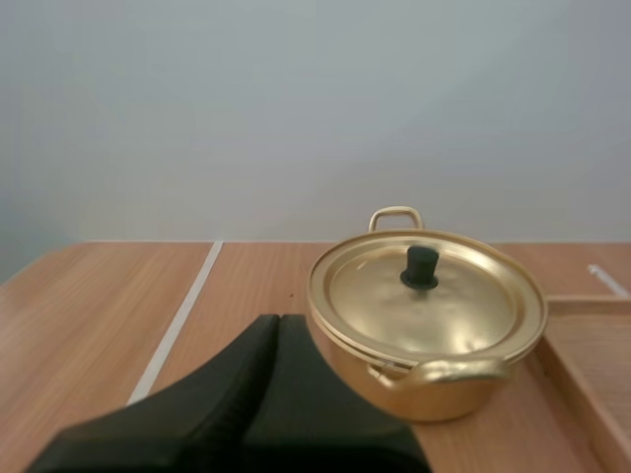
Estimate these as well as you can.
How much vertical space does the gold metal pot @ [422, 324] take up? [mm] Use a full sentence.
As it sits, the gold metal pot @ [422, 324] is 98 mm tall.

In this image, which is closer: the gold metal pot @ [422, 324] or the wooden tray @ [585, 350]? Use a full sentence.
From the camera's viewpoint, the closer of the gold metal pot @ [422, 324] and the wooden tray @ [585, 350] is the gold metal pot.

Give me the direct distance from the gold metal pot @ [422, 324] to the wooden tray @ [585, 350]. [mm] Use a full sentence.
Between the gold metal pot @ [422, 324] and the wooden tray @ [585, 350], the distance is 169 mm.

